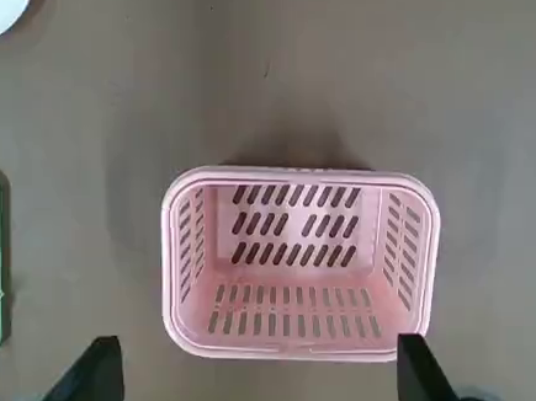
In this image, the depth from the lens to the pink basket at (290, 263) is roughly 64 cm.
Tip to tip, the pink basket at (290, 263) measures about 28 cm.
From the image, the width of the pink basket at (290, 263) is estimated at 20 cm.
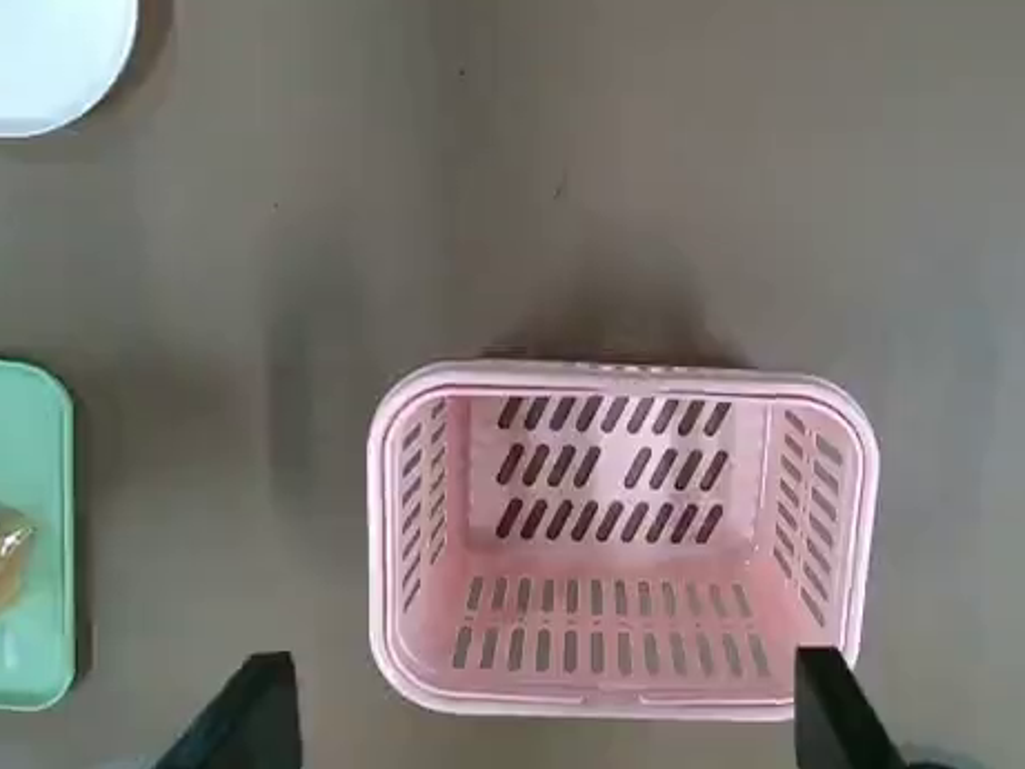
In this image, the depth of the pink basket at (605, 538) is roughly 63 cm.
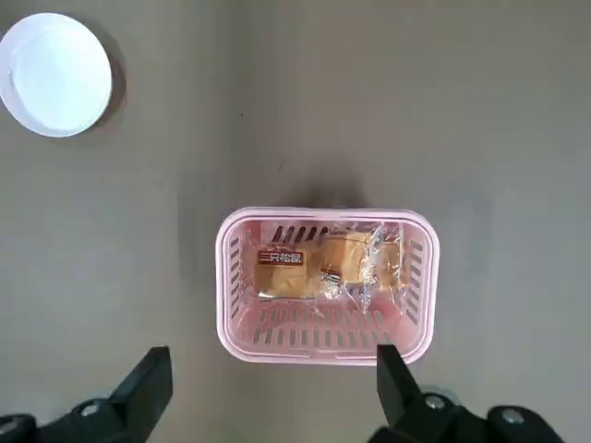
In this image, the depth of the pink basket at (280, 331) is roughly 52 cm.
